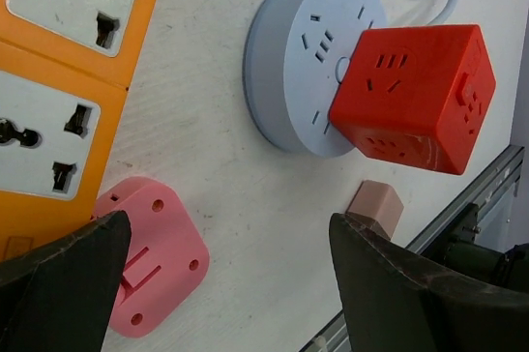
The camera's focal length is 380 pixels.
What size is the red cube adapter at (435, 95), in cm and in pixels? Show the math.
Physical size: about 8.0 cm
Edges: (350, 64), (486, 114)
Size in pixels = sqrt((486 - 350)^2 + (114 - 64)^2) = 145 px
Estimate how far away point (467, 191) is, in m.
0.493
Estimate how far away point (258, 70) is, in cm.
19.2
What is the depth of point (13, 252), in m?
0.118
